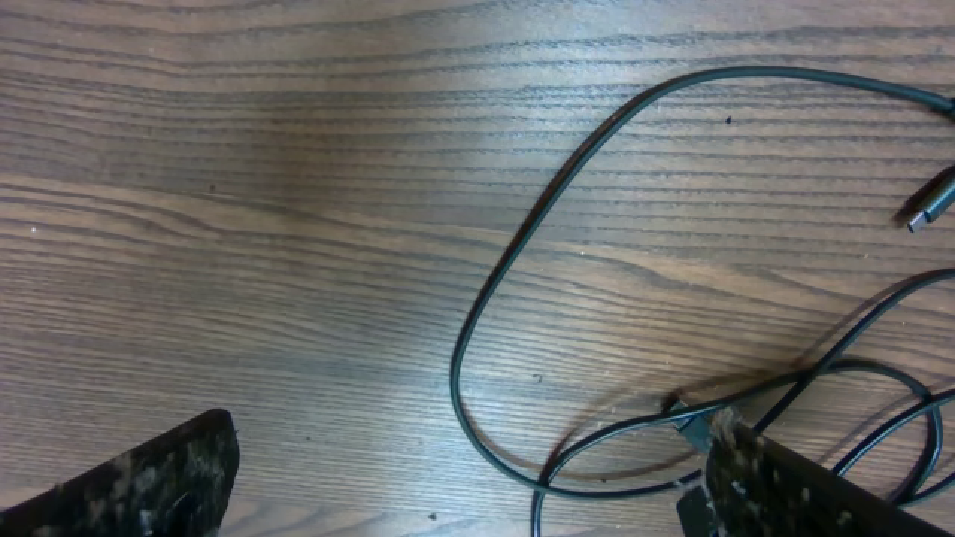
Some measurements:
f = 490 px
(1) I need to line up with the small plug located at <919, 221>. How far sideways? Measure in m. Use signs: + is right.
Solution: 0.199
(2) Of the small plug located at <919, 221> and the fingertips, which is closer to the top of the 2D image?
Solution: the small plug located at <919, 221>
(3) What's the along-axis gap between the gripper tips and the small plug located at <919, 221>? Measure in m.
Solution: 0.134
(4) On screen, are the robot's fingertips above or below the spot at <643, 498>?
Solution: above
